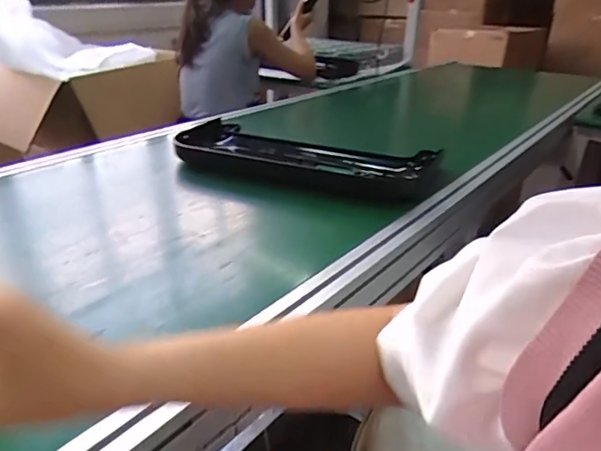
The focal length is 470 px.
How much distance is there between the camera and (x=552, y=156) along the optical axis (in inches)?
45.74

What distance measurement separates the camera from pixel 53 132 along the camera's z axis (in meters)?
1.520

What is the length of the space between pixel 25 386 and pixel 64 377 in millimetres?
19

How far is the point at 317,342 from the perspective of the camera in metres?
0.352

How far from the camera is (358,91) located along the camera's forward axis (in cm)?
165.4

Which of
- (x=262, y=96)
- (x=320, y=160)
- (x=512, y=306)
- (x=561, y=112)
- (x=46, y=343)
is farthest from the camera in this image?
(x=262, y=96)

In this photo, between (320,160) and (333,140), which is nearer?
(320,160)

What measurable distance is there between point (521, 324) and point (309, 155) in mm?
729

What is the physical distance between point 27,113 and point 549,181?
150.8 centimetres

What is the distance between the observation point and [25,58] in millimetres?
1571

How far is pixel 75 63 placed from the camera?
1635 mm

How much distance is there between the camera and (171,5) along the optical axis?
2.577 metres

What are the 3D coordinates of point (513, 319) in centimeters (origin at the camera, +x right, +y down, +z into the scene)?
(8.6, 3.8, 18.9)

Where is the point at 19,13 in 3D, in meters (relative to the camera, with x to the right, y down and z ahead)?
(-0.891, -0.674, 1.485)

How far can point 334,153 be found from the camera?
86.7 centimetres

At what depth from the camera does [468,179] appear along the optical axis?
0.817m

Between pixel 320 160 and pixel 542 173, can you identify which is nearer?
pixel 320 160

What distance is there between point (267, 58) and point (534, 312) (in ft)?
5.123

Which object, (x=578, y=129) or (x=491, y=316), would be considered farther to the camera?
(x=578, y=129)

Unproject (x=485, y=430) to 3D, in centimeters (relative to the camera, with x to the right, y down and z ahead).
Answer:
(9.2, 10.2, 23.2)

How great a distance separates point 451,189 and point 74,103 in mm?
1228

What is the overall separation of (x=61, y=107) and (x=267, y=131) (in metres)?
0.697

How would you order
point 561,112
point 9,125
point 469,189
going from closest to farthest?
point 469,189 → point 561,112 → point 9,125
